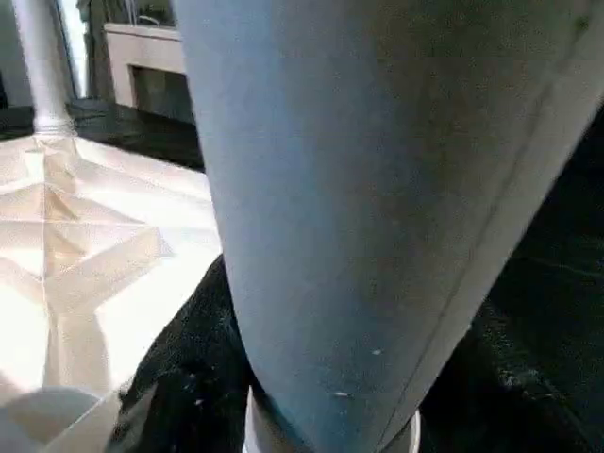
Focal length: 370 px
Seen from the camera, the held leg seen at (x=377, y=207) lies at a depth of 4.4 centimeters.
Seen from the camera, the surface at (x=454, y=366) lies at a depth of 7.6 centimeters.
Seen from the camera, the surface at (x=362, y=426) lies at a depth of 7.6 centimeters.
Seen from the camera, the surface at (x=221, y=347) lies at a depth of 7.2 centimeters.
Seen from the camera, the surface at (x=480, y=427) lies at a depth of 6.9 centimeters.
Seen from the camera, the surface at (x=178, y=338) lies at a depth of 7.1 centimeters.
